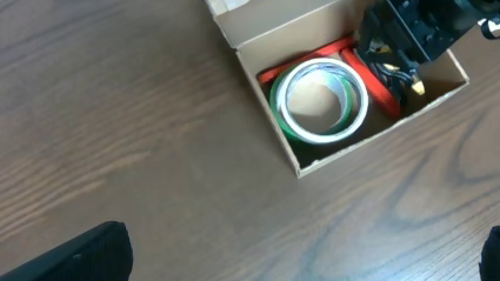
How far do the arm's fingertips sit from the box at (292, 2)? 37.1 centimetres.
